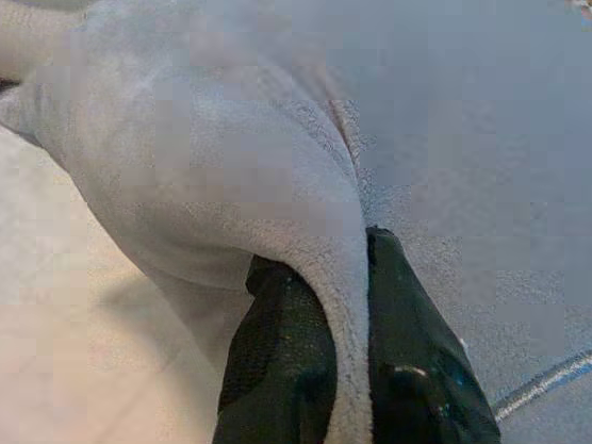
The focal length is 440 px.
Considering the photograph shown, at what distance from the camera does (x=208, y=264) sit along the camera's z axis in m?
0.105

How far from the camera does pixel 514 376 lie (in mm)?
87

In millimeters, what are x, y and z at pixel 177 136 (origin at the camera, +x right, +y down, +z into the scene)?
(-24, -17, 90)

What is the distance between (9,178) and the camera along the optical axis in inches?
24.72

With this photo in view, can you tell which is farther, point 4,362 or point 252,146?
point 4,362

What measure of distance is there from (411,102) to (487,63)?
30mm

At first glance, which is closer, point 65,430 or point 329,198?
point 329,198

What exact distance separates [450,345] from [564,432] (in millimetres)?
42

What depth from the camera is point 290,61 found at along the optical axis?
10.5 centimetres

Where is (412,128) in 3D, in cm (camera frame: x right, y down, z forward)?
(2.9, -2.4, 11.1)

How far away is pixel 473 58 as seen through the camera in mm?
124

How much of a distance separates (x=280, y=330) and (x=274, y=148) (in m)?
0.034

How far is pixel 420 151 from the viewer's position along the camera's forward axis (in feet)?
0.360

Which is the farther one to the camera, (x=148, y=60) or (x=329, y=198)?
(x=148, y=60)

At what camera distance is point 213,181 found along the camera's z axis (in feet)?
0.261

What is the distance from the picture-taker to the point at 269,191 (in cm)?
7.3

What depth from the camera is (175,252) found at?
10.6 cm

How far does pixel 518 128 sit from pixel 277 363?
0.313ft

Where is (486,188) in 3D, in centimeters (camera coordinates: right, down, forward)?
(4.6, -0.8, 10.8)

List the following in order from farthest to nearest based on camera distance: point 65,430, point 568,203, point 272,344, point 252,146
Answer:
point 65,430 → point 568,203 → point 252,146 → point 272,344

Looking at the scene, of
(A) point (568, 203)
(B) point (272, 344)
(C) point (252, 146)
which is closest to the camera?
(B) point (272, 344)

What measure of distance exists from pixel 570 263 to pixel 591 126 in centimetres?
4.5

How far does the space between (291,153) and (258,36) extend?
48 millimetres
